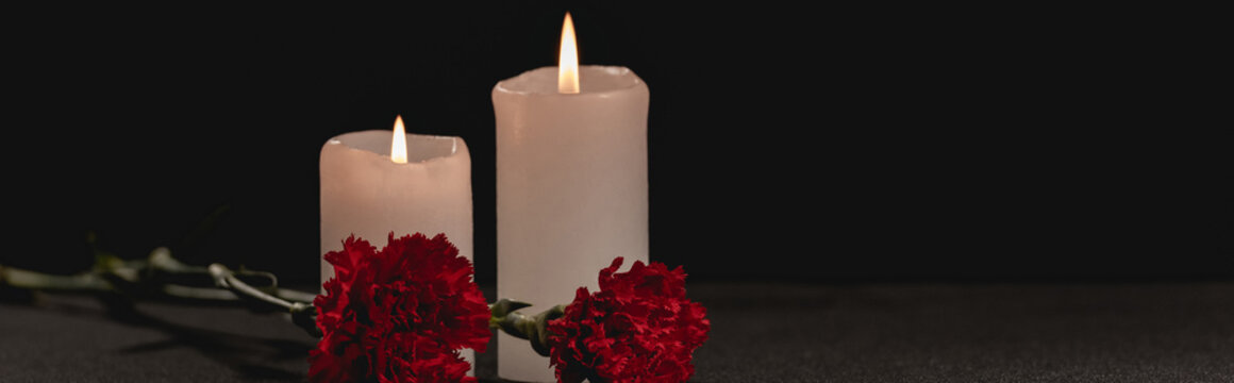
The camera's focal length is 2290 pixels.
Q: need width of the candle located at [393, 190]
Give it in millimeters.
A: roughly 66 mm
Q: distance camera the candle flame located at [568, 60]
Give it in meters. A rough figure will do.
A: roughly 1.06 m
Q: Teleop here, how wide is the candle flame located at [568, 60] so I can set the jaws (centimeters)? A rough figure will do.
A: roughly 1 cm
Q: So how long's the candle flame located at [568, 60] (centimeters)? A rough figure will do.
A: roughly 4 cm
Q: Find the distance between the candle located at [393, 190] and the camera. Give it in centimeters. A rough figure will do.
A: roughly 101 cm
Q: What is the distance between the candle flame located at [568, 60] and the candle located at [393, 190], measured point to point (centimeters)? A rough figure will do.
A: roughly 11 cm
